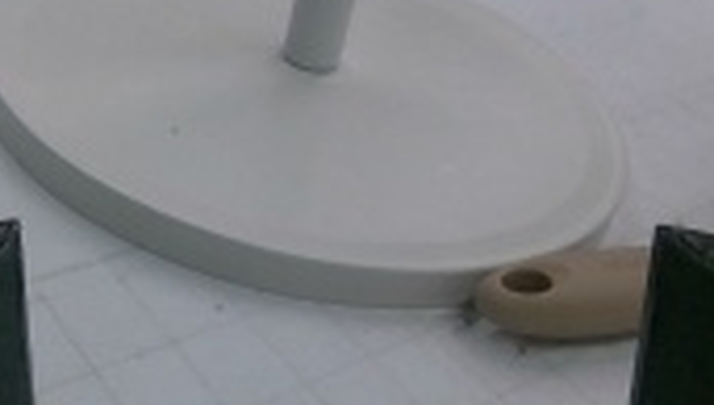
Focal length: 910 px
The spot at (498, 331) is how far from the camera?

Approximately 23.2cm.

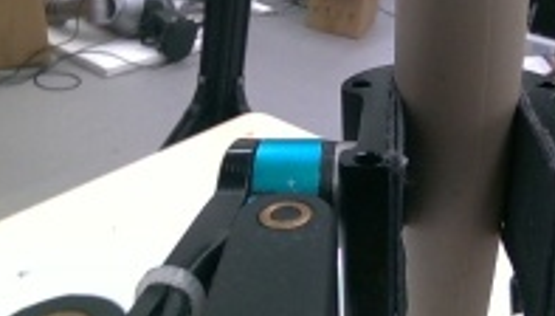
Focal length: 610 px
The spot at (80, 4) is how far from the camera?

Approximately 247.9cm.

